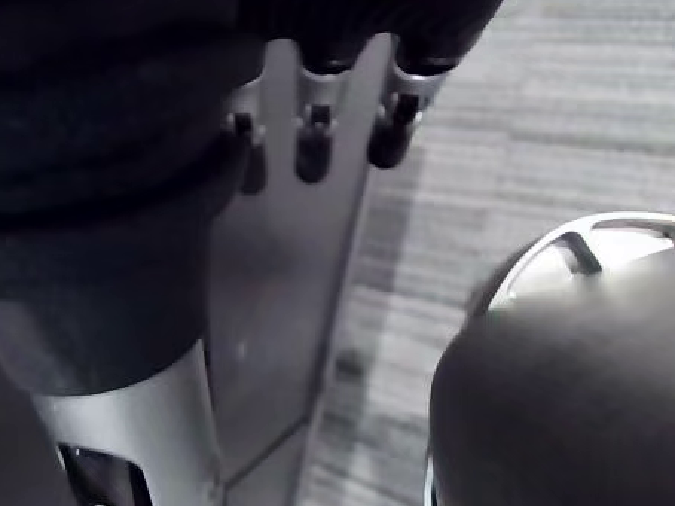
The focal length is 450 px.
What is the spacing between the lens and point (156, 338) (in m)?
0.06

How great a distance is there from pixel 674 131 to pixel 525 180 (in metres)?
0.15

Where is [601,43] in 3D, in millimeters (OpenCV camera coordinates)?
(302, -242, 549)

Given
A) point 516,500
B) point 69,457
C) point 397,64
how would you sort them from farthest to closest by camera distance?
point 397,64
point 516,500
point 69,457

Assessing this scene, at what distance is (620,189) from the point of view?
0.53m

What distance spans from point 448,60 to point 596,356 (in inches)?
2.90

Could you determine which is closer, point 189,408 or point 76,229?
point 76,229

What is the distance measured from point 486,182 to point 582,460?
0.53 metres

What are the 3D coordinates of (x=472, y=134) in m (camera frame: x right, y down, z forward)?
(0.168, -0.150, 0.586)

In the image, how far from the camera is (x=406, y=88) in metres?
0.13

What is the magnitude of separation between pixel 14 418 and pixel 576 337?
14.3 centimetres

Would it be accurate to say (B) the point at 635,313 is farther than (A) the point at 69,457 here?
Yes

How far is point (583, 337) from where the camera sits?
113 millimetres

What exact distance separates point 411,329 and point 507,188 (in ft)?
0.69

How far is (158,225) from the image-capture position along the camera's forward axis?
0.05 metres

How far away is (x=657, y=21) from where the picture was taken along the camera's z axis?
53.3 centimetres

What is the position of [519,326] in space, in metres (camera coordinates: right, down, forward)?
(0.050, 0.020, 0.133)

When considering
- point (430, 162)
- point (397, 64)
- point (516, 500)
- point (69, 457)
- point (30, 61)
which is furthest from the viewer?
point (430, 162)

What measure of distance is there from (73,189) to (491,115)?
0.60 metres

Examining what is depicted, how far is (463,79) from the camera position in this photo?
59.3 cm

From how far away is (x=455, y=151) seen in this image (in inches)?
23.26

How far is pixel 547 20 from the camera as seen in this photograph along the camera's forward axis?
1.863 ft
